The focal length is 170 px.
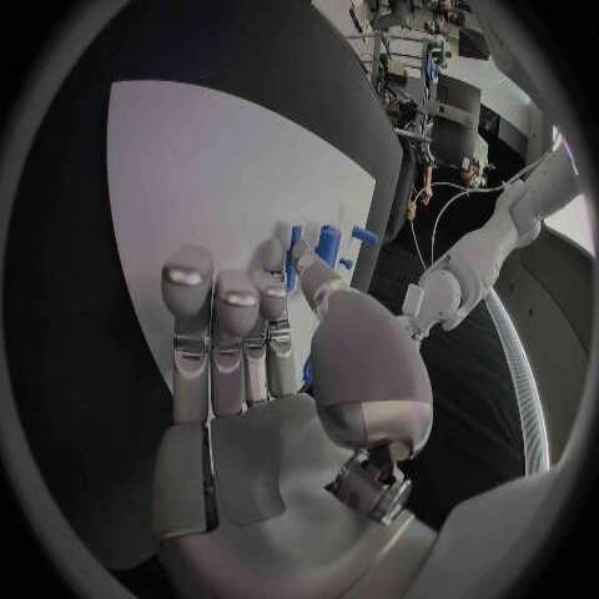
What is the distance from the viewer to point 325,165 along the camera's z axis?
5.93 inches

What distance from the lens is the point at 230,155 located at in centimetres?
8.4

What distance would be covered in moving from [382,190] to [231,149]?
0.416 meters

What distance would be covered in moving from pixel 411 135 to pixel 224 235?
130.9 cm

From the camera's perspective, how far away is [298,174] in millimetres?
131

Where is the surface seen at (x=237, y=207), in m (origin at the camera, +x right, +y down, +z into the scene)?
(-0.038, -0.049, 0.104)

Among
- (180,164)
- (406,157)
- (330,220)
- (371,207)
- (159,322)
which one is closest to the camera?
(180,164)

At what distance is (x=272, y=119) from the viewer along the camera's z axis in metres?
0.091

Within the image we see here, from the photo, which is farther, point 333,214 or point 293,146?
point 333,214

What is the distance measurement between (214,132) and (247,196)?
42mm

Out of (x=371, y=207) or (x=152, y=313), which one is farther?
(x=371, y=207)

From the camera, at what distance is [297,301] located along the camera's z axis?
0.658 ft

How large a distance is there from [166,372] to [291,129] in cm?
18.0

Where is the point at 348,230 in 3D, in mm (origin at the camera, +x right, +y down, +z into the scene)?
(87, -87, 250)

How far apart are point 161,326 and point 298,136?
0.154m

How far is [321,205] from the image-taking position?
0.560 feet

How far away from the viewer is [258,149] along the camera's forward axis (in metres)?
0.095

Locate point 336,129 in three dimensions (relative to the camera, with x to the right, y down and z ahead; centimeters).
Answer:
(4.6, -14.7, 14.3)

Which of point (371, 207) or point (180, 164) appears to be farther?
point (371, 207)

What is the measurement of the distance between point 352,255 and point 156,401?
338 millimetres

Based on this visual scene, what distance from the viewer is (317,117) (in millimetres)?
119

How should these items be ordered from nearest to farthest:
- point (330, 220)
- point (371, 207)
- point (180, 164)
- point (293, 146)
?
point (180, 164) → point (293, 146) → point (330, 220) → point (371, 207)

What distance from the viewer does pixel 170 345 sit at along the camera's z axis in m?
0.099
